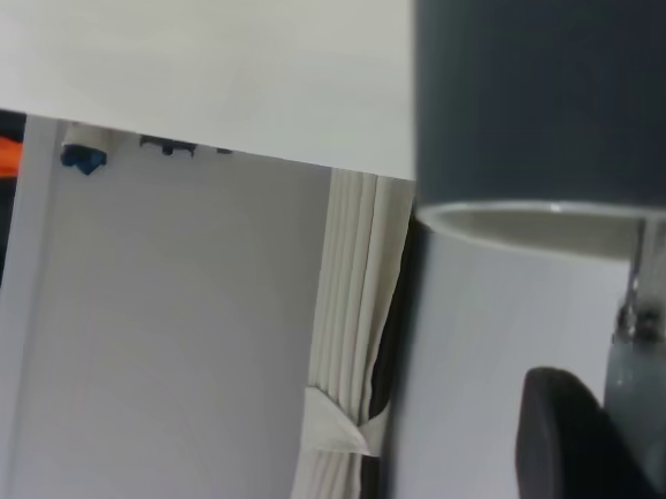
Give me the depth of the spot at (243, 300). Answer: Depth: 62 in.
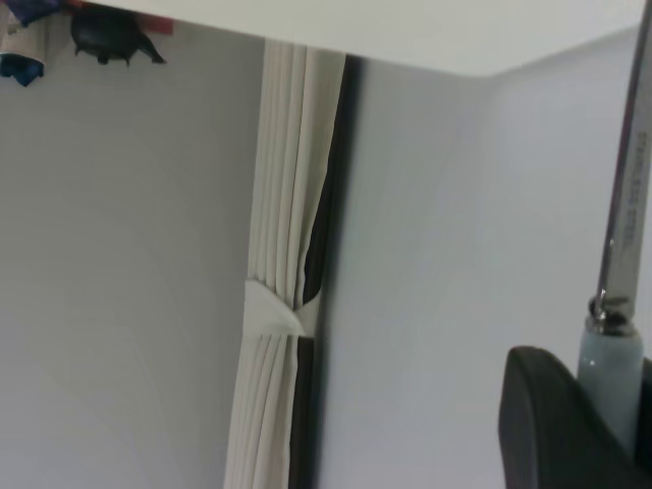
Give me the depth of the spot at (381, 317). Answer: Depth: 39 in.
